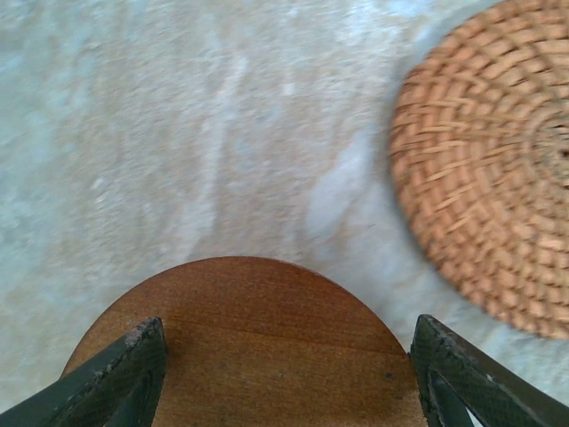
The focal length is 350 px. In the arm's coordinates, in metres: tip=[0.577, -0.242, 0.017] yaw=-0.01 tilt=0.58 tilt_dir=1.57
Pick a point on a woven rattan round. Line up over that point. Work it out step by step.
Woven rattan round: at (481, 124)
Spot straight below the gripper: (288, 335)
Gap right in the picture ≈ 0.060 m
Gap up in the picture ≈ 0.062 m
Picture right, in the arm's axes = (cos(yaw), sin(yaw)) = (cos(-0.01), sin(-0.01)) = (1.000, -0.010)
Picture up, in the arm's axes = (-sin(yaw), cos(yaw)) = (0.010, 1.000)
Move = gap right × picture right + gap up × picture up = 0.060 × (1.000, -0.010) + 0.062 × (0.010, 1.000) = (0.061, 0.061) m
Target = tip + move = (0.577, -0.242) + (0.061, 0.061) = (0.638, -0.181) m
Length of the move = √(0.061² + 0.061²) = 0.086 m
Already lined up (within 0.02 m)? 0.086 ≥ 0.02, so no
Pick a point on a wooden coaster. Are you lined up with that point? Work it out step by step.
Wooden coaster: at (271, 344)
Spot straight below the gripper: (288, 335)
Gap right in the picture ≈ -0.005 m
Gap up in the picture ≈ -0.002 m
Picture right, in the arm's axes = (cos(yaw), sin(yaw)) = (cos(-0.01), sin(-0.01)) = (1.000, -0.010)
Picture up, in the arm's axes = (-sin(yaw), cos(yaw)) = (0.010, 1.000)
Move = gap right × picture right + gap up × picture up = -0.005 × (1.000, -0.010) + (-0.002) × (0.010, 1.000) = (-0.005, -0.002) m
Target = tip + move = (0.577, -0.242) + (-0.005, -0.002) = (0.572, -0.244) m
Length of the move = √((-0.005)² + (-0.002)²) = 0.005 m
Lined up (within 0.02 m)? 0.005 < 0.02, so yes
